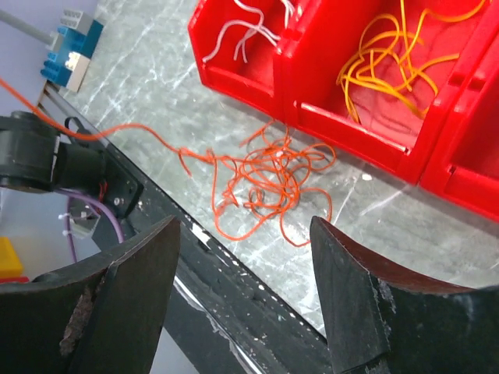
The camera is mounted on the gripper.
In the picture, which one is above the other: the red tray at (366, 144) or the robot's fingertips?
The red tray at (366, 144)

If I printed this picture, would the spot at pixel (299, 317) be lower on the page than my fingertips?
Yes

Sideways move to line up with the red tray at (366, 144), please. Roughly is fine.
Right by 9 cm

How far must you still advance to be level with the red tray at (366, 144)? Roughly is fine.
About 9 cm

